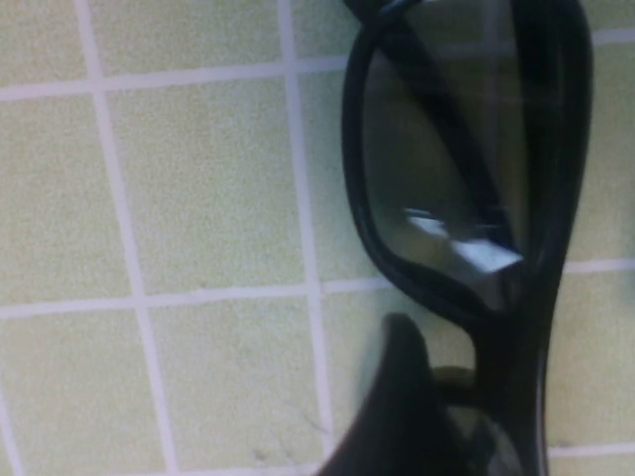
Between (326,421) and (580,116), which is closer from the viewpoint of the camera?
(580,116)

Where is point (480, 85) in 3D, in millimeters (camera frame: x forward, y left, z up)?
(127, -35, 35)

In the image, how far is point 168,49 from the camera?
0.127 metres

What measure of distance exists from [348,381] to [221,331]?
0.111ft

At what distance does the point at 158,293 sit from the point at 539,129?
0.093 meters

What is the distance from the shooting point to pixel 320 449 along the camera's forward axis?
6.13 inches

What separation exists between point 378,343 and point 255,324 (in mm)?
30

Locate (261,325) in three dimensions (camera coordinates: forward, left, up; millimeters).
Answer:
(145, 13, -18)

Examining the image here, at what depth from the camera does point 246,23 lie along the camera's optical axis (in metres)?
0.125

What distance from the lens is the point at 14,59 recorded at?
0.127m

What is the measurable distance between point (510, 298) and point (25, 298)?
4.48 inches

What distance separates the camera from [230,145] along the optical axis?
13.2 centimetres

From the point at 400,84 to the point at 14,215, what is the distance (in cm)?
9.1

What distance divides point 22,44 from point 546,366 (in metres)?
0.137

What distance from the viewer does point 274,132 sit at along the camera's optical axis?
13.1 cm

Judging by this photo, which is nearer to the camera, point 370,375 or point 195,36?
point 195,36

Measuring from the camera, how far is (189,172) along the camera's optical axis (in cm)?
13.4

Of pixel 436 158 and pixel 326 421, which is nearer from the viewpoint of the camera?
pixel 436 158

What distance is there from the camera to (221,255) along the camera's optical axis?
0.140 meters

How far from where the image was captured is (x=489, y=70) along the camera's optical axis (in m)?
0.126

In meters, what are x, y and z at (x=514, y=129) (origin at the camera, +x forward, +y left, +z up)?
(0.129, -0.042, 0.026)
